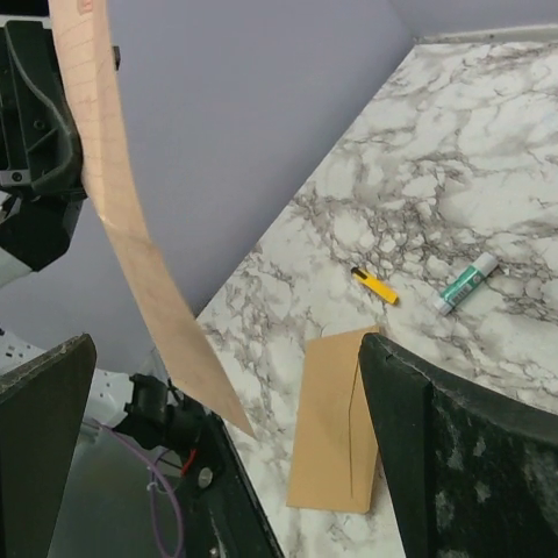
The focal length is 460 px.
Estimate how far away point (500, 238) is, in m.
0.512
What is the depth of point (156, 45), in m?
0.742
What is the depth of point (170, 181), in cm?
84.5
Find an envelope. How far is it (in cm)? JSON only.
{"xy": [334, 462], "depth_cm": 52.7}
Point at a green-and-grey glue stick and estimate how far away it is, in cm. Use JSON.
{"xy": [457, 291], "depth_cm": 50.1}
